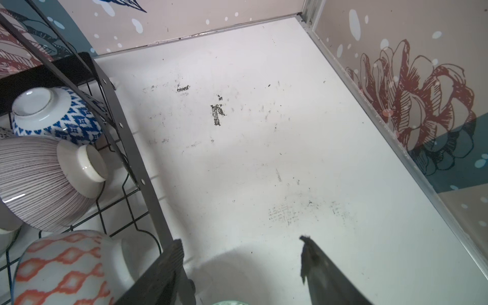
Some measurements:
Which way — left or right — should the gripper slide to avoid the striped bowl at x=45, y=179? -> right
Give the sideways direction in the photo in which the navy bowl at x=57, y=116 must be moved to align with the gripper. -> right
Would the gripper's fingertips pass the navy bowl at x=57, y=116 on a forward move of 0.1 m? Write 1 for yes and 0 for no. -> 0
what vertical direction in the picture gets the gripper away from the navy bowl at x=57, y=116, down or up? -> down
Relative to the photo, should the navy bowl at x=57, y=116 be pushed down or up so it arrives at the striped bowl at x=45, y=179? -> down
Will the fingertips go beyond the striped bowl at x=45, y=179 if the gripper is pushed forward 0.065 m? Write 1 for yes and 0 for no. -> 0
